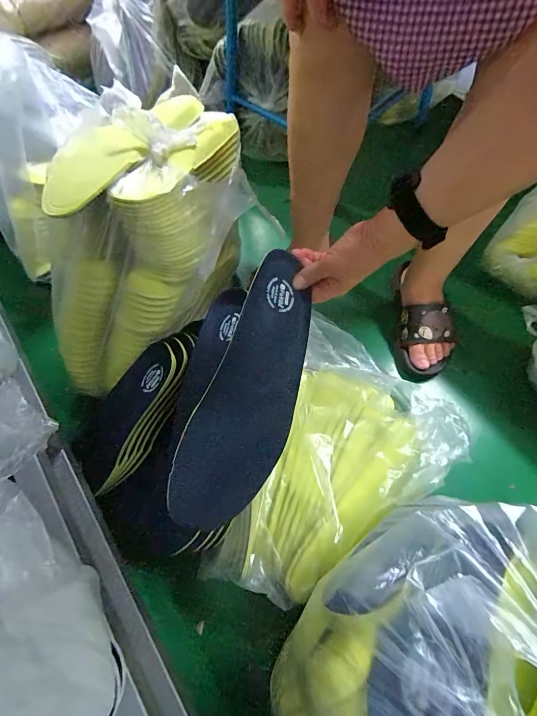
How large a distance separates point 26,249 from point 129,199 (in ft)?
1.117

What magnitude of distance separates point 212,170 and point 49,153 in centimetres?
34.2

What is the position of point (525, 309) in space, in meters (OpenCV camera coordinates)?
(0.456, -0.087, 0.621)

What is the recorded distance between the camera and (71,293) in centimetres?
46.6

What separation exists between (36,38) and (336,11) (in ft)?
3.351

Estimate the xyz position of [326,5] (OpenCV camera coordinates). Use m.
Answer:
(0.055, -0.334, 0.331)

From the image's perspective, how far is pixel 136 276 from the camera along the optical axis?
1.450ft

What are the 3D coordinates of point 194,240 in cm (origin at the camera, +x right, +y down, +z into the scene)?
(-9.8, -15.6, 46.6)

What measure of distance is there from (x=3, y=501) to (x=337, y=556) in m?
0.346

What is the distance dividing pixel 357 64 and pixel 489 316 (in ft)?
1.609

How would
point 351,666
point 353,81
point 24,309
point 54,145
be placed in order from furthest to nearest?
point 24,309 → point 54,145 → point 353,81 → point 351,666

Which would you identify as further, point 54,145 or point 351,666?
point 54,145

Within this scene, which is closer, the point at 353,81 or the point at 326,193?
the point at 353,81

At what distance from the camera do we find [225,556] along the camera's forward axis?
410 millimetres

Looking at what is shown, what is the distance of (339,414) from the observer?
1.683ft

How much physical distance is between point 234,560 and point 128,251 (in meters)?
0.386

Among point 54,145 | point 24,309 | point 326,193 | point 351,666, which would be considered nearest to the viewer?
point 351,666

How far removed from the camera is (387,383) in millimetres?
518

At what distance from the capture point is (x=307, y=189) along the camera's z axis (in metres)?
0.538

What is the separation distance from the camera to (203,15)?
746 millimetres

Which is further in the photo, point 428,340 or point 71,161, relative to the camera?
point 428,340

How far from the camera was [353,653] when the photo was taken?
258 millimetres

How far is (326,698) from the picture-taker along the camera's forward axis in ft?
0.803
